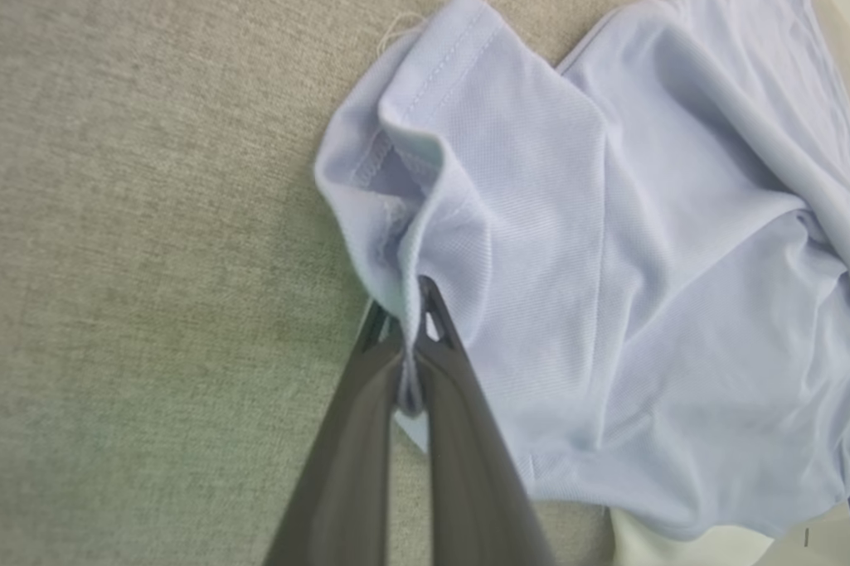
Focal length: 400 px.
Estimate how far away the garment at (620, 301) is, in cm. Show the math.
Real span ≈ 19.5 cm
Edge pixels: (613, 13), (626, 510)
Span in pixels = sqrt((626 - 613)^2 + (510 - 13)^2) = 497 px
Depth = focal length * real span / span in pixels = 400 * 19.5 / 497 = 15.7 cm
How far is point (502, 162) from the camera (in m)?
0.131
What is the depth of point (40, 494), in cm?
8.9
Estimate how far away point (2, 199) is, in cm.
8.6
